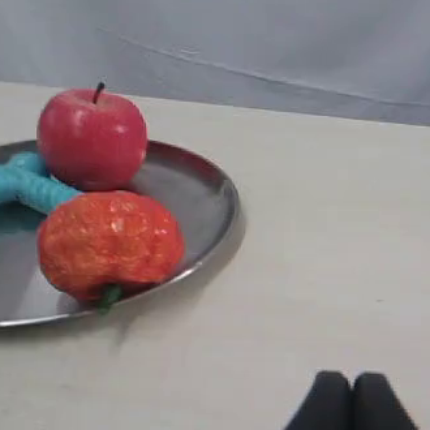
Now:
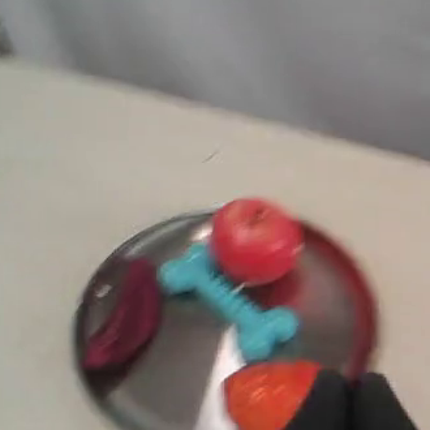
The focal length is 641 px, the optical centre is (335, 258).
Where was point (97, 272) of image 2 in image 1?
out of view
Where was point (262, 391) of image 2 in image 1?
[104, 202]
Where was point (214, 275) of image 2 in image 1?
[42, 176]
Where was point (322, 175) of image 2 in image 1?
[175, 125]
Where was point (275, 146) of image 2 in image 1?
hidden
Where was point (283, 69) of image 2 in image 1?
hidden
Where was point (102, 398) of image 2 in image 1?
out of view
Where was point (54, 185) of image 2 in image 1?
out of view
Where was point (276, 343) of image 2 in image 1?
hidden
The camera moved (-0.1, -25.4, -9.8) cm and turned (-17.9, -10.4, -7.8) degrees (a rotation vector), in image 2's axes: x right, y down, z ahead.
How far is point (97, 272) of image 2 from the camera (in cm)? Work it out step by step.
In image 1: out of view, so can't triangulate
Depth ≈ 58.9 cm
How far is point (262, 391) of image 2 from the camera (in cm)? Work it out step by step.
In image 1: (104, 202)
Lens distortion: small
With the camera's turn undone = (104, 202) rotated by (17.9, 10.4, 7.8) degrees = (239, -30)
Parallax in y = -30 - 391 = -421 px
Pixels from centre = -30 - 258 = -288 px
Depth = (focal length × move down - pixels from centre × move ahead) / parallax = (641 × (-25.4) - (-288) × (-9.8)) / (-421) = (-16281.4 - 2822.4) / (-421) = -19103.8 / (-421) = 45.4 cm
